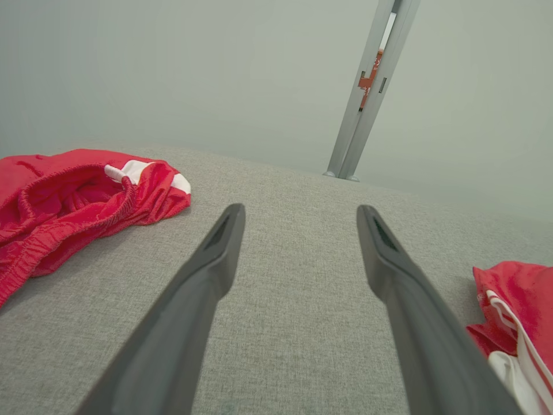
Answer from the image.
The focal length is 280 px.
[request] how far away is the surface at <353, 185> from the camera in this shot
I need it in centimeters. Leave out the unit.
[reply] 42.3
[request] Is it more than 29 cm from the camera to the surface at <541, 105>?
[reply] Yes
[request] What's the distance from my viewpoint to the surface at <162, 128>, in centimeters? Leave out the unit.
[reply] 70.6
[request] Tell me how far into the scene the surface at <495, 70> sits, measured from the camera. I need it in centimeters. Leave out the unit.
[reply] 59.1
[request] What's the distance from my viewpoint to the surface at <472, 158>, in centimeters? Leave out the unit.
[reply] 70.6
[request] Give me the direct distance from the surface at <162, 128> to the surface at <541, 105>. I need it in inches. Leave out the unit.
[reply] 36.9
